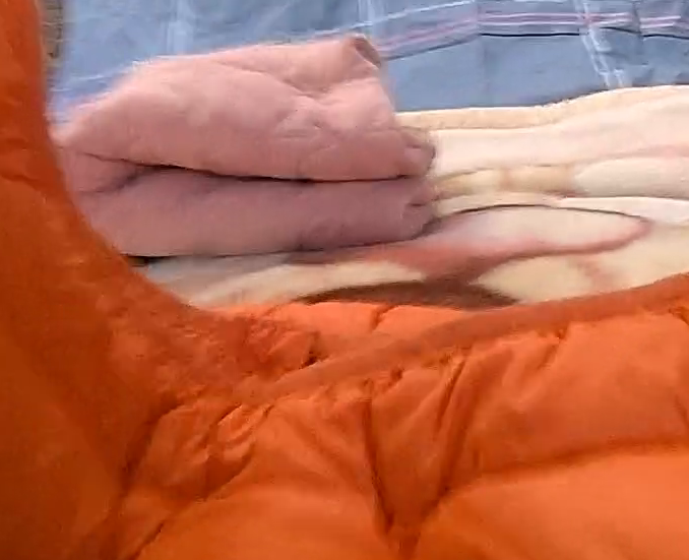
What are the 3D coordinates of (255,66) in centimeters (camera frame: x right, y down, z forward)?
(-4.9, -12.8, 35.1)

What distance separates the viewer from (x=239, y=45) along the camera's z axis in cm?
93.4

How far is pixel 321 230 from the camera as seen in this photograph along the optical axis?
334mm

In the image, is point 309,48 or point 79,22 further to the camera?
point 79,22

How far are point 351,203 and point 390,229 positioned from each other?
2.5 centimetres

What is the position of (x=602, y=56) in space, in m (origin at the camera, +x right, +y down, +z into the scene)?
(0.331, -0.304, 0.726)

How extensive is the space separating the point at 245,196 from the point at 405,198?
0.086 m

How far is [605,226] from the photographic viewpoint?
0.999ft

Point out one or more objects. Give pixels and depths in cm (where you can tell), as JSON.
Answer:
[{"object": "jacket", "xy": [647, 501]}, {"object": "folded pink garment", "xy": [261, 166], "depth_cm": 32.8}]

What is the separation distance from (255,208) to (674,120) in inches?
15.31

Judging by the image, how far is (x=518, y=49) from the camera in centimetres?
77.9

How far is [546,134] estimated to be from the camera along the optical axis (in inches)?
21.29

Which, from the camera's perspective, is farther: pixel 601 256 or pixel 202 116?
pixel 202 116

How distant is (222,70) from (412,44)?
0.580m

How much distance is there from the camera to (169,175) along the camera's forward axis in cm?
33.7

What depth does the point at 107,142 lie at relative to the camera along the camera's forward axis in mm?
316

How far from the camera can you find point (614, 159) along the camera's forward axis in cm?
46.6

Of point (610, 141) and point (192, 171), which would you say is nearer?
point (192, 171)
